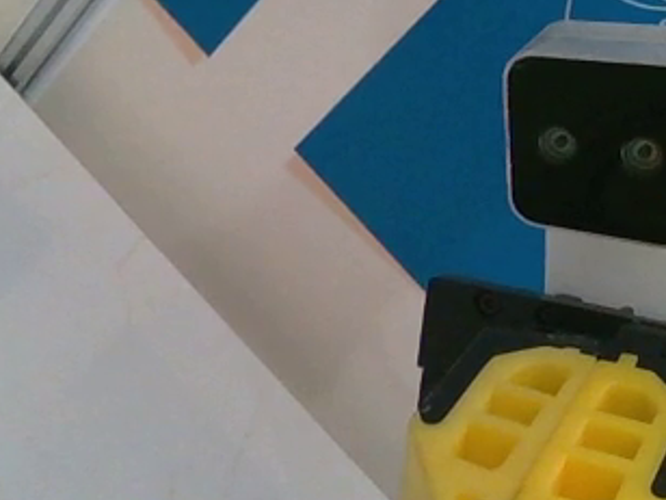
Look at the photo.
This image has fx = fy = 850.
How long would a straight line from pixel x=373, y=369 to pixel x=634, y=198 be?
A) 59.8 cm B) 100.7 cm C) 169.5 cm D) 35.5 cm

A)

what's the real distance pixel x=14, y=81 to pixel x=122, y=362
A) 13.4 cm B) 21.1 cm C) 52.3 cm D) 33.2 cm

D)

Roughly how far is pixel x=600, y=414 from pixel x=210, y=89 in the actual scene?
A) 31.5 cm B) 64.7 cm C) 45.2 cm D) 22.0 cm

B)

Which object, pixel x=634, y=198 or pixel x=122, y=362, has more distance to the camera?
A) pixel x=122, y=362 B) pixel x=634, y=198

A)

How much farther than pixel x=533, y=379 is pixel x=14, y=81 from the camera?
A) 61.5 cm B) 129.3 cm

A)

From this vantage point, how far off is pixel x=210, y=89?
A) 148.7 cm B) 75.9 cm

B)

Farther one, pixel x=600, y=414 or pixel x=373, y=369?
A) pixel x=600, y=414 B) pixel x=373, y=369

B)

